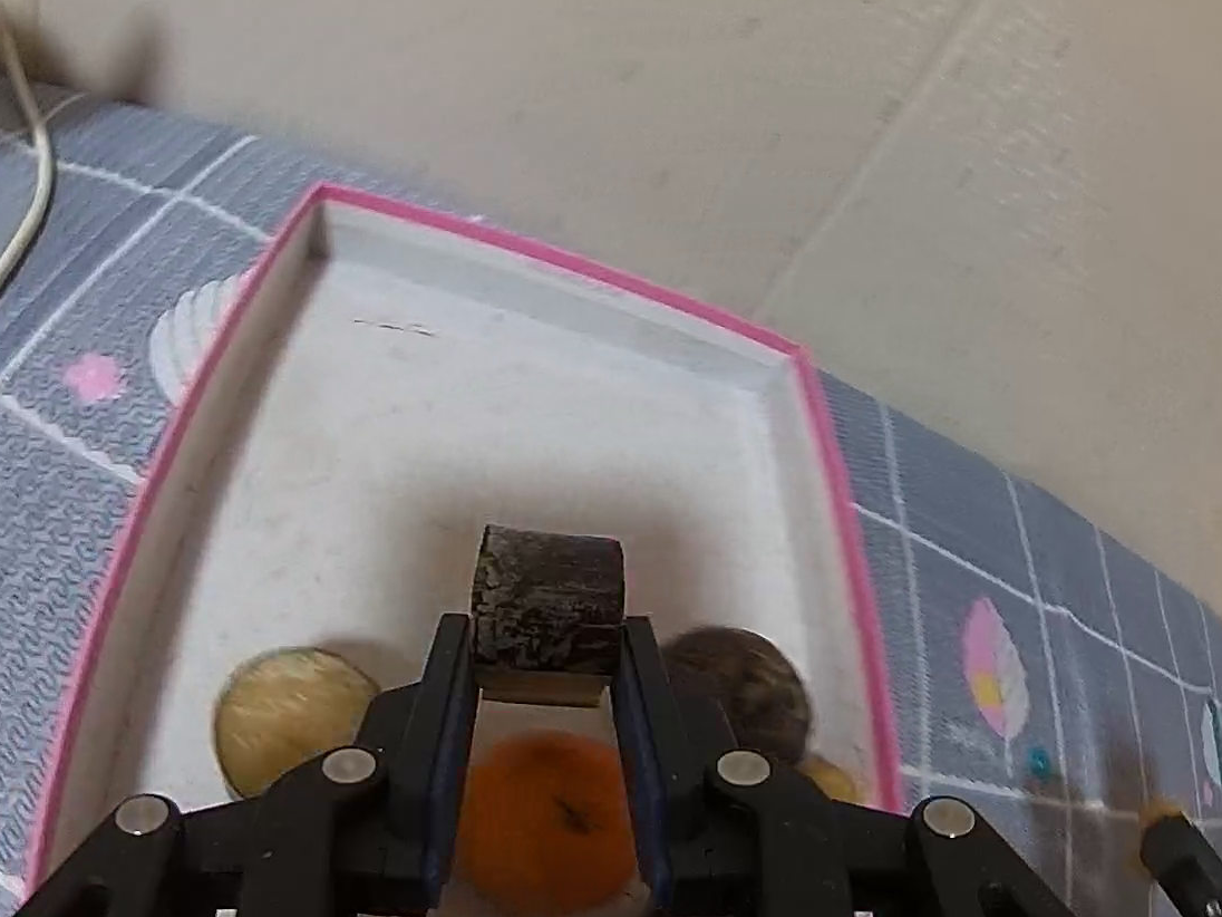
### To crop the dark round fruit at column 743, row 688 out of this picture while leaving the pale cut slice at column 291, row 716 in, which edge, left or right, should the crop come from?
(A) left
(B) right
B

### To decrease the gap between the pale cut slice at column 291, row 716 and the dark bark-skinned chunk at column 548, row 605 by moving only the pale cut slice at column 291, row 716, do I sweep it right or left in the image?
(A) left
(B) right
B

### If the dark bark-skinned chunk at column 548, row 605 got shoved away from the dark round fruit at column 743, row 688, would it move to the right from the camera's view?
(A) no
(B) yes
A

